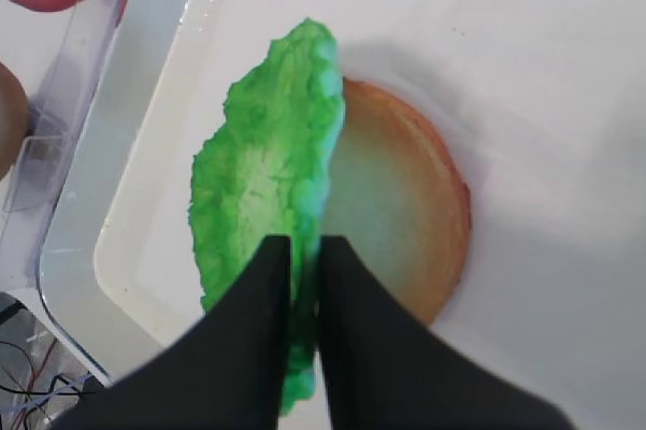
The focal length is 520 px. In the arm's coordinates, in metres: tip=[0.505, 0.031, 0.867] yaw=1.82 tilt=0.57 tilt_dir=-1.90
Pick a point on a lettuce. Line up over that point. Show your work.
Lettuce: pixel (264, 191)
Going straight down, the gripper lands at: (303, 270)
Offset right in the picture ≈ -0.016 m
Offset up in the picture ≈ 0.017 m
Picture right, in the arm's axes = (cos(yaw), sin(yaw)) = (cos(1.82), sin(1.82)) = (-0.247, 0.969)
Picture up, in the arm's axes = (-sin(yaw), cos(yaw)) = (-0.969, -0.247)
Move = offset right · picture right + offset up · picture up = -0.016 · (-0.247, 0.969) + 0.017 · (-0.969, -0.247) = (-0.013, -0.020) m
Goal = tip + move = (0.505, 0.031) + (-0.013, -0.020) = (0.492, 0.011) m
Distance to move = √((-0.013)² + (-0.020)²) = 0.024 m
Lined up before moving (within 0.02 m)? 0.024 ≥ 0.02, so no
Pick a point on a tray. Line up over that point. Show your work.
Tray: pixel (131, 245)
Going straight down, the gripper lands at: (303, 270)
Offset right in the picture ≈ -0.138 m
Offset up in the picture ≈ -0.027 m, ignoring height (the point only appears above the landing spot because of the viewpoint)
Picture right, in the arm's axes = (cos(yaw), sin(yaw)) = (cos(1.82), sin(1.82)) = (-0.247, 0.969)
Picture up, in the arm's axes = (-sin(yaw), cos(yaw)) = (-0.969, -0.247)
Move = offset right · picture right + offset up · picture up = -0.138 · (-0.247, 0.969) + (-0.027) · (-0.969, -0.247) = (0.060, -0.127) m
Goal = tip + move = (0.505, 0.031) + (0.060, -0.127) = (0.565, -0.096) m
Distance to move = √(0.060² + (-0.127)²) = 0.140 m
Lined up before moving (within 0.02 m)? 0.140 ≥ 0.02, so no
